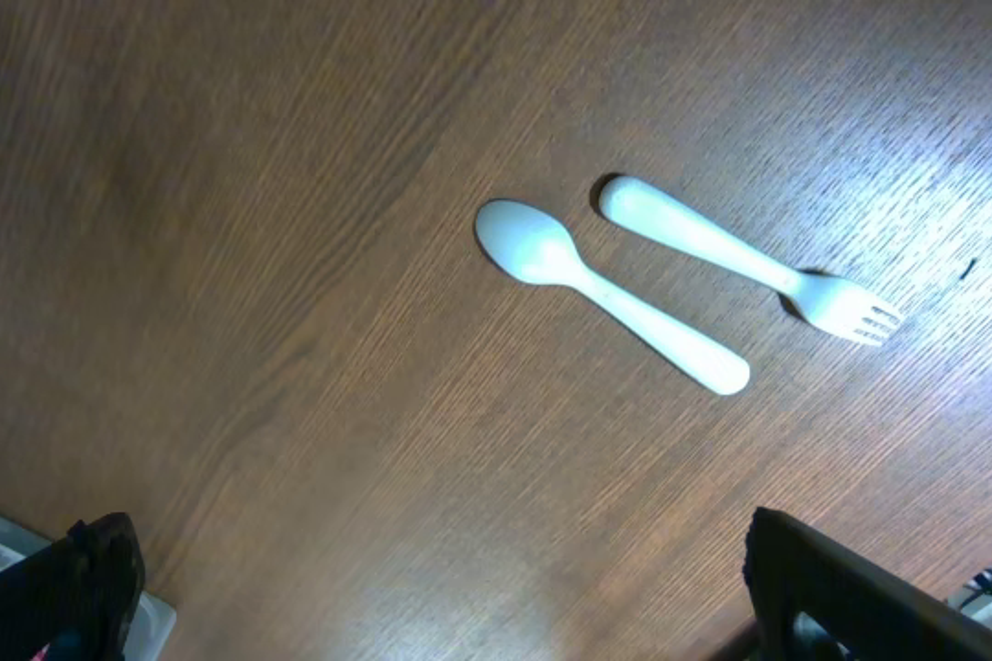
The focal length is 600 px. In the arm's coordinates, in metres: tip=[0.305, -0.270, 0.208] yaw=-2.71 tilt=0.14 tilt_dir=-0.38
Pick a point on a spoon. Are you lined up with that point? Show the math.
Spoon: at (526, 239)
Spot straight below the gripper: (473, 260)
Gap right in the picture ~ 0.025 m
Gap up in the picture ~ 0.013 m
Picture right, in the arm's axes = (cos(yaw), sin(yaw)) = (cos(-2.71), sin(-2.71)) = (-0.908, -0.418)
Picture up, in the arm's axes = (-sin(yaw), cos(yaw)) = (0.418, -0.908)
Move = gap right * picture right + gap up * picture up = 0.025 * (-0.908, -0.418) + 0.013 * (0.418, -0.908) = (-0.017, -0.022) m
New position = tip + move = (0.305, -0.270) + (-0.017, -0.022) = (0.288, -0.292) m
Length of the move = sqrt((-0.017)**2 + (-0.022)**2) = 0.028 m
Lined up (within 0.02 m)? 0.028 >= 0.02, so no
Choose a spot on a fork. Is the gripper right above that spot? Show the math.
Fork: at (840, 305)
Spot straight below the gripper: (473, 260)
Gap right in the picture ~ 0.172 m
Gap up in the picture ~ -0.016 m
Picture right, in the arm's axes = (cos(yaw), sin(yaw)) = (cos(-2.71), sin(-2.71)) = (-0.908, -0.418)
Picture up, in the arm's axes = (-sin(yaw), cos(yaw)) = (0.418, -0.908)
Move = gap right * picture right + gap up * picture up = 0.172 * (-0.908, -0.418) + (-0.016) * (0.418, -0.908) = (-0.163, -0.057) m
New position = tip + move = (0.305, -0.270) + (-0.163, -0.057) = (0.142, -0.327) m
Length of the move = sqrt((-0.163)**2 + (-0.057)**2) = 0.173 m
Lined up (within 0.02 m)? 0.173 >= 0.02, so no
